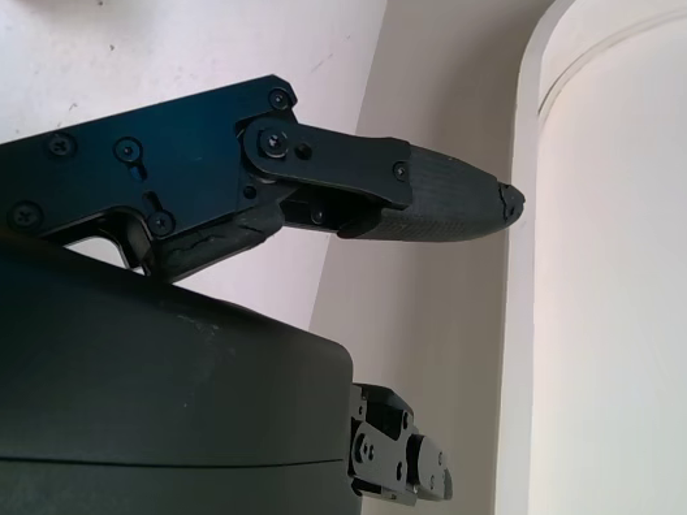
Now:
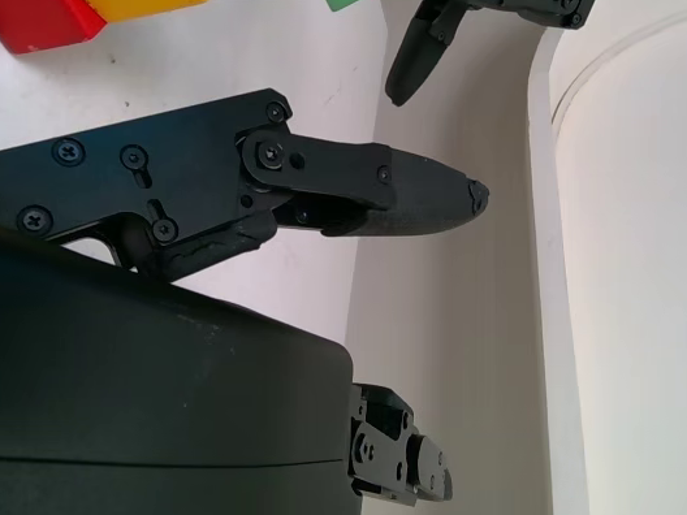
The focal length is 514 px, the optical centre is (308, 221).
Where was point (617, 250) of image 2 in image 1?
[587, 238]
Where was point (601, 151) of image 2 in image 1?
[584, 141]
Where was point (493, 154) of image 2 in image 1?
[479, 134]
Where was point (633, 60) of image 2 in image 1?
[625, 53]
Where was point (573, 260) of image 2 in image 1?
[544, 245]
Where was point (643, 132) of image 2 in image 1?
[626, 125]
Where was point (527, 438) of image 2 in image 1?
[481, 408]
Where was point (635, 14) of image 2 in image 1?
[632, 8]
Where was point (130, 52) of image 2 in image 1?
out of view
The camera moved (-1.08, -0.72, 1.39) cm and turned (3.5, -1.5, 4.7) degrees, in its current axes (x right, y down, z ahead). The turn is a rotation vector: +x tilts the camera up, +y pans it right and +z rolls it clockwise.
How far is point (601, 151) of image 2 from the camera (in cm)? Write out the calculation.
Same point in image 1: (584, 141)
Lens distortion: small
Corrected for the turn = (584, 141) rotated by (-3.5, 1.5, -4.7) degrees = (593, 149)
Disparity in x = 593 - 601 = -8 px, too small to triangulate
Depth by eye ≈ 97.5 cm
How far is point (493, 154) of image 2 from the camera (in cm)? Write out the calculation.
Same point in image 1: (479, 134)
Lens distortion: small
Corrected for the turn = (479, 134) rotated by (-3.5, 1.5, -4.7) degrees = (486, 151)
Disparity in x = 486 - 493 = -7 px, too small to triangulate
Depth by eye ≈ 102.8 cm
